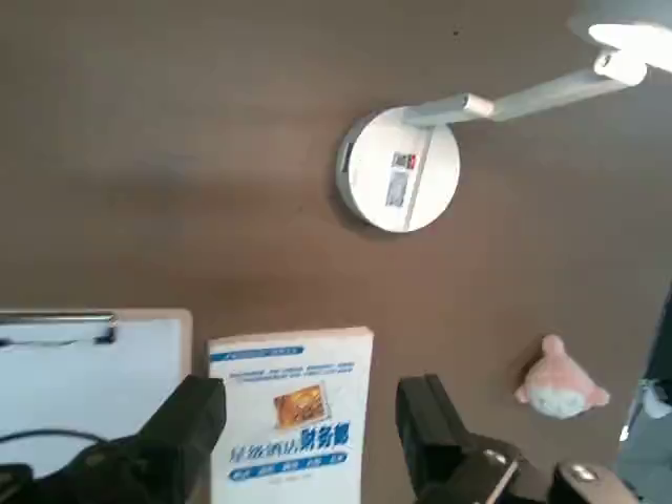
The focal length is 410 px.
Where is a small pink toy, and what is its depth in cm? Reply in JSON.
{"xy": [561, 384], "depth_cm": 49.7}
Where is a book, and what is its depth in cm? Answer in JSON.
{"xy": [294, 404], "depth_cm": 43.1}
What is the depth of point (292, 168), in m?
0.382
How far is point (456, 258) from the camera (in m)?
0.468
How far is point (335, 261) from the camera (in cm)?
42.0
